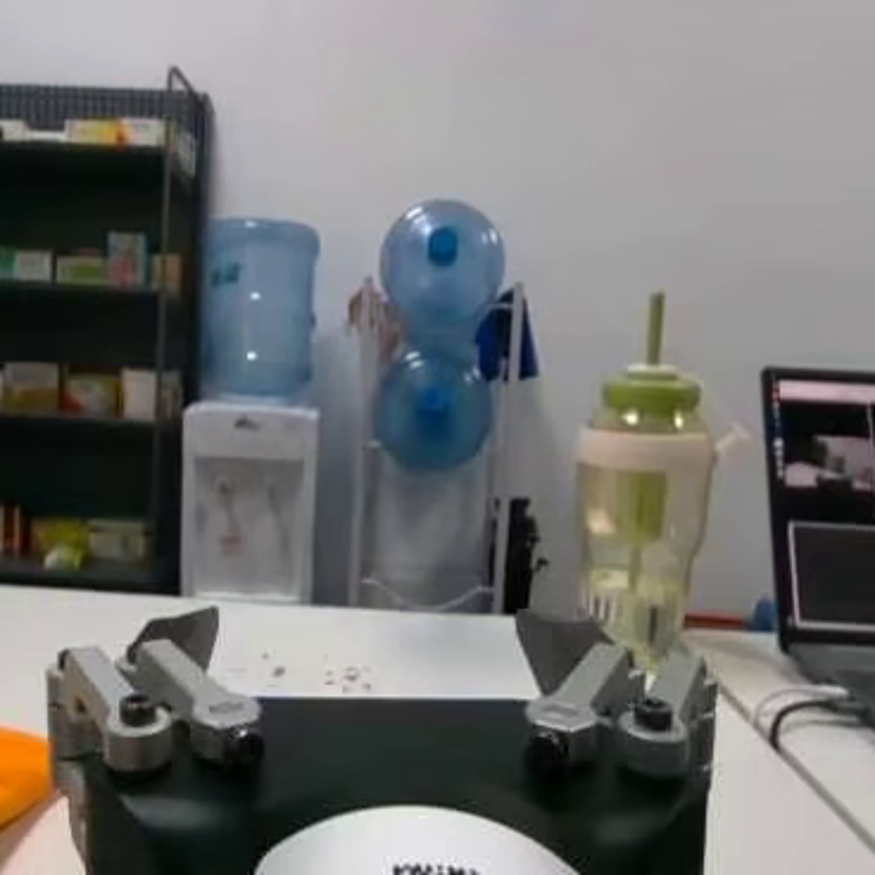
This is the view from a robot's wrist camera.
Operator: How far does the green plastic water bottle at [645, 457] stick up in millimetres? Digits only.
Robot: 227
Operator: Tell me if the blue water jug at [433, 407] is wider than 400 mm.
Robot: No
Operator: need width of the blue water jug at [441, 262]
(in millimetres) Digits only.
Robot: 240
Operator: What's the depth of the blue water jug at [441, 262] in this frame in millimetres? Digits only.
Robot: 1581
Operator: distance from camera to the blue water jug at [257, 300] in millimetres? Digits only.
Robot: 1752
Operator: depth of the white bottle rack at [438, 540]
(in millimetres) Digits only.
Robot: 2098
